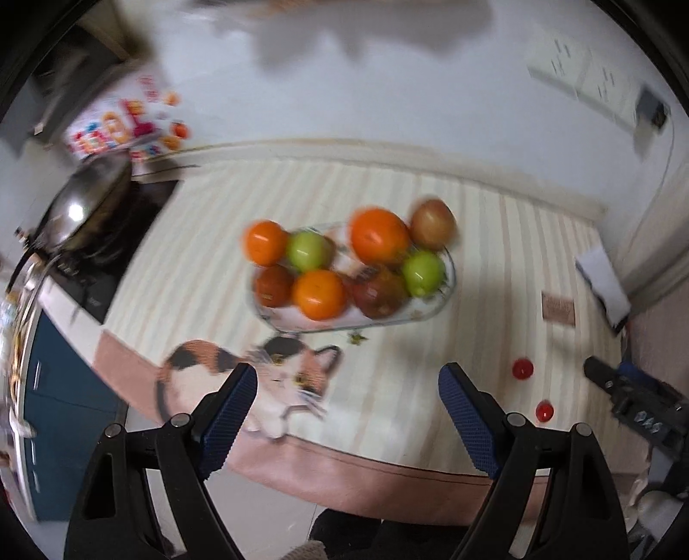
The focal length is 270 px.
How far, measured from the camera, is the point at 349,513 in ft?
0.78

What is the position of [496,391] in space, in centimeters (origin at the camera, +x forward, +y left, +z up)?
(28.0, -19.1, -12.6)

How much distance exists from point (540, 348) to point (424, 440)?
20.7 cm

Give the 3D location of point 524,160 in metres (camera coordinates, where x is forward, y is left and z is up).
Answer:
(0.350, -0.319, 0.236)

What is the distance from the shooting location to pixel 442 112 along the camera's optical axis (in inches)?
13.09

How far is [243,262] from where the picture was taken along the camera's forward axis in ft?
1.30

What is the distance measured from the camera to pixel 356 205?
16.66 inches

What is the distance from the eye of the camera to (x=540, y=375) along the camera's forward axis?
0.28 meters

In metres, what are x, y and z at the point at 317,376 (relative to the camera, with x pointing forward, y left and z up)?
(0.312, 0.036, -0.104)

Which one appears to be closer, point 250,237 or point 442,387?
point 442,387

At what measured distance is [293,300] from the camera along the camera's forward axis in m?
0.32

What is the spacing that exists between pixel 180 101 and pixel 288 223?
0.41 m

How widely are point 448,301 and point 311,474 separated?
28.4 centimetres

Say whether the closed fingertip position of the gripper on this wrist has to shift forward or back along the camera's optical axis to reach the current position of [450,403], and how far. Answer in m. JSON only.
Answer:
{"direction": "back", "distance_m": 0.030}

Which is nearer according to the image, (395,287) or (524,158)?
(395,287)

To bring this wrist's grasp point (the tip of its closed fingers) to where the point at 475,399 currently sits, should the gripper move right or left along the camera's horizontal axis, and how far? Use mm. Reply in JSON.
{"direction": "right", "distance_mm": 48}

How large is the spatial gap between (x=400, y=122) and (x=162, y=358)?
1.815 ft

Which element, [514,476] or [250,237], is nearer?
[514,476]

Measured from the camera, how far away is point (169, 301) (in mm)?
380

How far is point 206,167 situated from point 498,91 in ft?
2.08

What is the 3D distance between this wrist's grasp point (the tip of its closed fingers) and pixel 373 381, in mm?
191

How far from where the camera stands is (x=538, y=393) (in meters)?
0.27

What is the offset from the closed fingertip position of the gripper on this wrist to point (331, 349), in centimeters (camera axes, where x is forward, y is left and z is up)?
(19.5, 1.9, -3.7)

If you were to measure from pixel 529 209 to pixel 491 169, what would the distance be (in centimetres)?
10.6

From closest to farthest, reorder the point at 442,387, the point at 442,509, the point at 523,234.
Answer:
the point at 442,387
the point at 442,509
the point at 523,234

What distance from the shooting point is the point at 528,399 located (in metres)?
0.27

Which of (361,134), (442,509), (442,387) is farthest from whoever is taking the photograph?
(361,134)
